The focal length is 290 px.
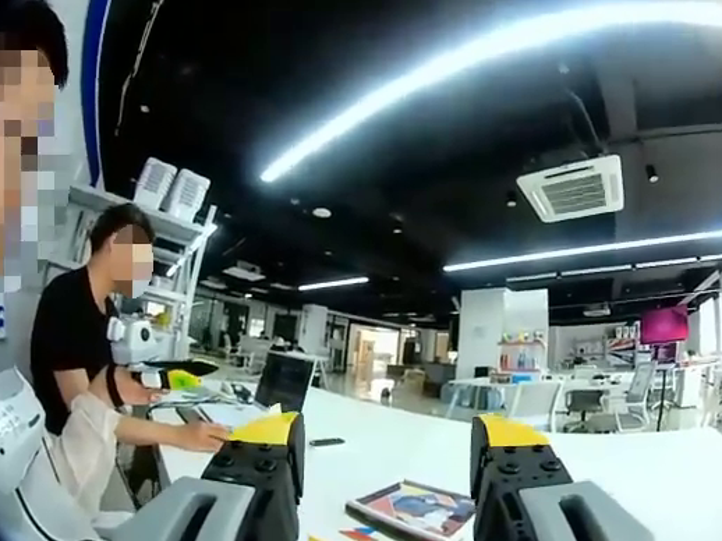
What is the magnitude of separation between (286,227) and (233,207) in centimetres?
82.3

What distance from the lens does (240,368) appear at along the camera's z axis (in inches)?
187.96

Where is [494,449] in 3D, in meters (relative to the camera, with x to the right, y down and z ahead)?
(0.040, 0.056, 0.072)

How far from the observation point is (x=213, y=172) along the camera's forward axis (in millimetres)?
3008

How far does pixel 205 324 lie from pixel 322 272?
2.694m

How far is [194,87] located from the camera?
6.100ft

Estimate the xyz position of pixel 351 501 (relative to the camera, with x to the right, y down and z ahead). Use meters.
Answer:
(-0.027, 0.411, 0.410)

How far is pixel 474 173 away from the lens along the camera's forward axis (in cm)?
244.3

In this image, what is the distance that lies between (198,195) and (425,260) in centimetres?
329.8

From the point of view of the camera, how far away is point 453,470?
0.598 meters

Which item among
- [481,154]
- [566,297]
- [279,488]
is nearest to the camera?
[279,488]

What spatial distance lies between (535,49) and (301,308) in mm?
5128

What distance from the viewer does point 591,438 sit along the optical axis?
683 millimetres

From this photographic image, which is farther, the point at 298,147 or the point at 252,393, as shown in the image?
the point at 298,147

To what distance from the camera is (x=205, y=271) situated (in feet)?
17.715

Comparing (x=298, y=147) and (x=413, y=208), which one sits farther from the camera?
(x=413, y=208)

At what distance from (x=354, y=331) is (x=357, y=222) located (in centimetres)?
232.9

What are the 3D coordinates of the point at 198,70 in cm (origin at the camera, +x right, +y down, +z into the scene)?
(-134.1, -160.0, 169.5)

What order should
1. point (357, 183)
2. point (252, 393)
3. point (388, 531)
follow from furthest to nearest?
point (357, 183) > point (252, 393) > point (388, 531)

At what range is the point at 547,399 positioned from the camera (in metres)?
1.769

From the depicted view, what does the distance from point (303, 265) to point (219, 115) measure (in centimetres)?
330.1

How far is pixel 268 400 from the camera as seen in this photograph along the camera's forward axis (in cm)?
99.6

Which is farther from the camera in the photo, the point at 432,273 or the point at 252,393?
the point at 432,273
